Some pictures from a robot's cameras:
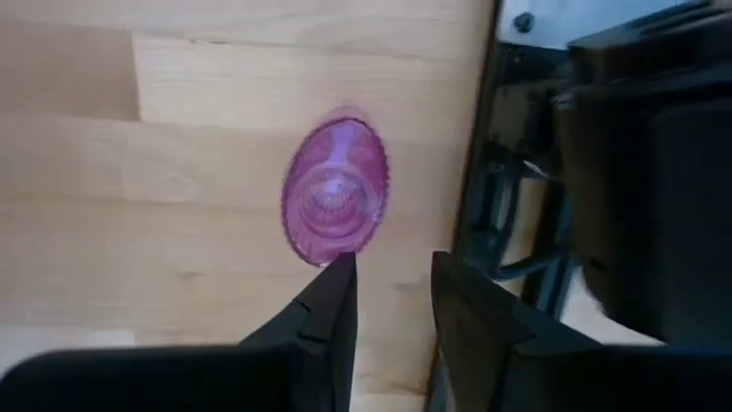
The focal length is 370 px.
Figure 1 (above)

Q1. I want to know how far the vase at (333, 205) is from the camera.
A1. 151 millimeters.

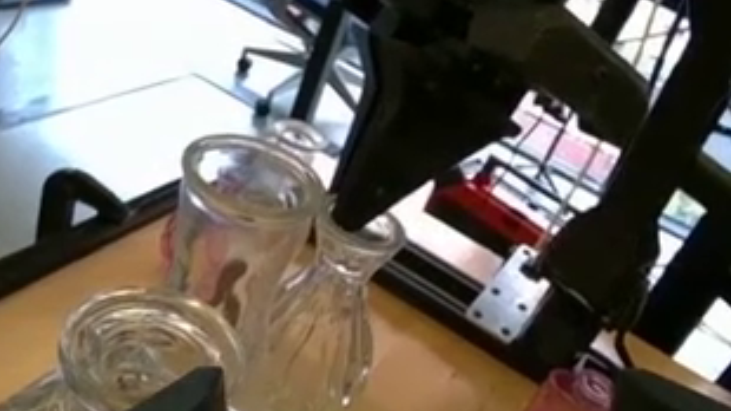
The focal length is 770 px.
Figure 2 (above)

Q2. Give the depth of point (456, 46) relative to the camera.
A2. 283 millimeters.

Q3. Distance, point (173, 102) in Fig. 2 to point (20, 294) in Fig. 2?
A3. 2169 millimeters.

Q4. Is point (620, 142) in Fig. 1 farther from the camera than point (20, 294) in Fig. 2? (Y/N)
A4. N.

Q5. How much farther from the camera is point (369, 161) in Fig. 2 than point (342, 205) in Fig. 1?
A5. 152 millimeters.

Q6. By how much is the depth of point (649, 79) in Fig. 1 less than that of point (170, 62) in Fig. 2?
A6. 2819 millimeters.

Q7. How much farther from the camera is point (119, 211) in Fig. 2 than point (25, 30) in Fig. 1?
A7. 450 millimeters.

